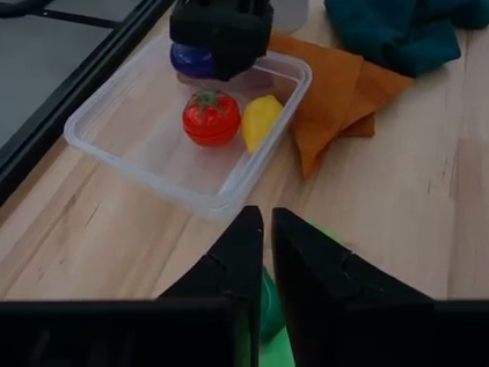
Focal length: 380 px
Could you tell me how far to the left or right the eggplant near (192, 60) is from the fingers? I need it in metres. left: 0.045 m
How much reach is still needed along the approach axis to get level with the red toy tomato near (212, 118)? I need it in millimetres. about 231 mm
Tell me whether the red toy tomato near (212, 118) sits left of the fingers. yep
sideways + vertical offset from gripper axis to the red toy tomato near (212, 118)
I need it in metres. left: 0.028 m / down: 0.022 m
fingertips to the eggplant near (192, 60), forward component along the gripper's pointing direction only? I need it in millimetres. about 245 mm
